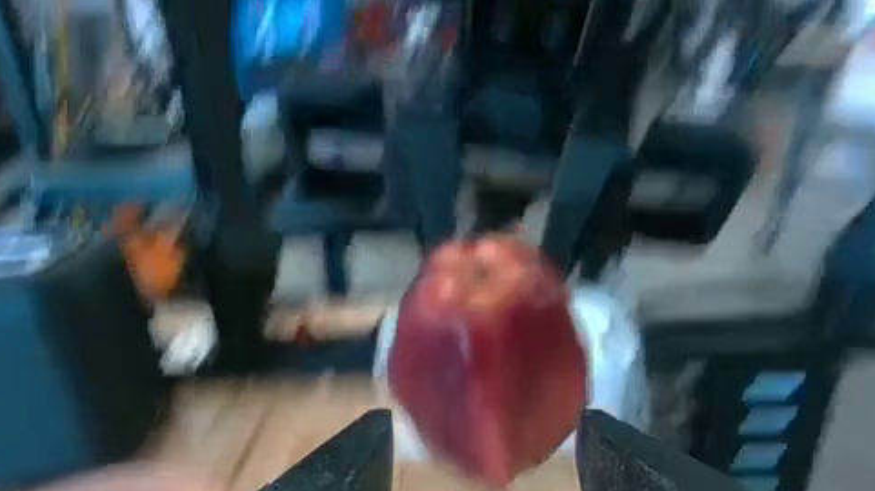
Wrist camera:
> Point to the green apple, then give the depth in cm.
not in view
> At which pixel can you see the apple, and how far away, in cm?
(486, 364), 15 cm
